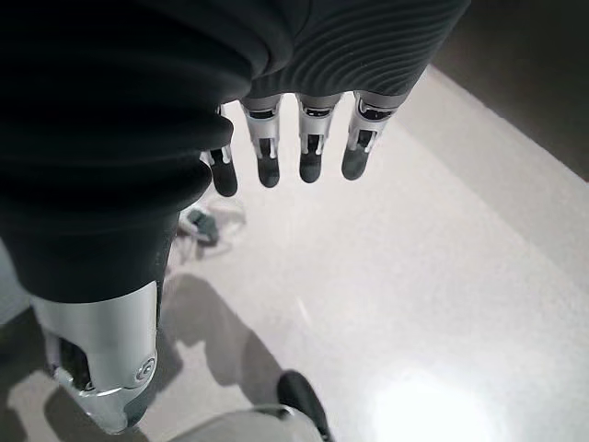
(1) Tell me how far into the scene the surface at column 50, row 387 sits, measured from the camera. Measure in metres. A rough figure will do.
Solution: 0.63 metres.
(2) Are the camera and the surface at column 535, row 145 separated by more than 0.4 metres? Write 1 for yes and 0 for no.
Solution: 1
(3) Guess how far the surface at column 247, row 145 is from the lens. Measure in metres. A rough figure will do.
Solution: 0.73 metres.
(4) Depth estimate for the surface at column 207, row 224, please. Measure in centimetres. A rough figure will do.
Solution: 69 centimetres.
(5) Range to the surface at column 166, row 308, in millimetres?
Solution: 646 millimetres.
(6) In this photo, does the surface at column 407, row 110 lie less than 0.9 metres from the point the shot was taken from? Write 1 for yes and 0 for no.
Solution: 1
